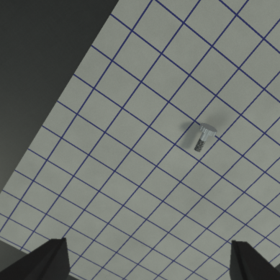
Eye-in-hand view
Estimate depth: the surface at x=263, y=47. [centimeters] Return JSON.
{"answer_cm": 19.9}
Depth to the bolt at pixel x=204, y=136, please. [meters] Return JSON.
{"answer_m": 0.222}
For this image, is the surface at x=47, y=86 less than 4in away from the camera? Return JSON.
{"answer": false}
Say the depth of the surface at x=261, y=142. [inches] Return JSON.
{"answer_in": 9.0}
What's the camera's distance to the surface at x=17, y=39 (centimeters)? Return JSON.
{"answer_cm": 21.8}
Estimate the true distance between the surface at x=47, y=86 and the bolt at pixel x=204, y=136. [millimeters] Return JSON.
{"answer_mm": 129}
